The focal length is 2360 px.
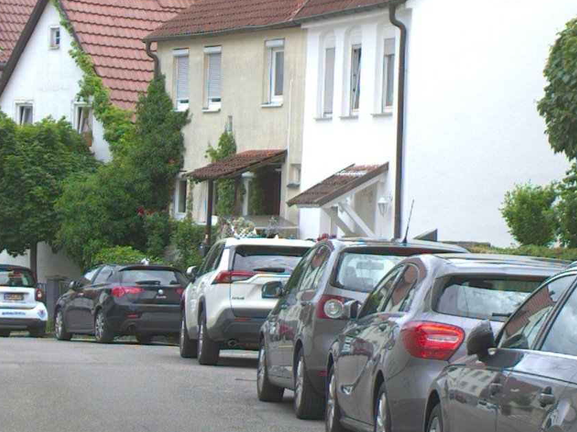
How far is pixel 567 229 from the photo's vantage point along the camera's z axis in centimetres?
3311

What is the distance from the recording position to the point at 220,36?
163ft

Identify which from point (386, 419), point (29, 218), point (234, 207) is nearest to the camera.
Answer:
point (386, 419)

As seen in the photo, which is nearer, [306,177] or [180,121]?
[306,177]

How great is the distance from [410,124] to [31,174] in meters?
15.3

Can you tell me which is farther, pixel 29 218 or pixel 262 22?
pixel 29 218

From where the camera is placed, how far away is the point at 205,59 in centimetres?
5139

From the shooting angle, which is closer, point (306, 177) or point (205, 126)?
point (306, 177)

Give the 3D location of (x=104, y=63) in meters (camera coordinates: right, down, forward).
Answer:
(-4.41, -3.65, 56.55)

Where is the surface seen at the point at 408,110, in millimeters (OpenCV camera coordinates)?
(2111, -1843, 41859)

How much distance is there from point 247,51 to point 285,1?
4.28ft

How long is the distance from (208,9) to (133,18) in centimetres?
560

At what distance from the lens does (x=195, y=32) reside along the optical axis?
169 ft

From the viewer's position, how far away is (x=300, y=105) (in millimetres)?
46960

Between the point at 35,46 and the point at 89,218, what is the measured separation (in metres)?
16.4

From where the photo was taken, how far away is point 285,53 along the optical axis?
4764 centimetres

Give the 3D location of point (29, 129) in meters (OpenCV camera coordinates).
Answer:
(-5.97, -1.99, 54.18)

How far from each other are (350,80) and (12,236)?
1284cm

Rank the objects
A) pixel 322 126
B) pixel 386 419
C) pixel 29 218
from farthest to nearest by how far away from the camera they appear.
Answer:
pixel 29 218 → pixel 322 126 → pixel 386 419

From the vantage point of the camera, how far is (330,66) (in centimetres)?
4581

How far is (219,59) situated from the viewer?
5047cm

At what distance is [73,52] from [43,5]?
1161cm

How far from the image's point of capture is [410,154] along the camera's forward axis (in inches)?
1621
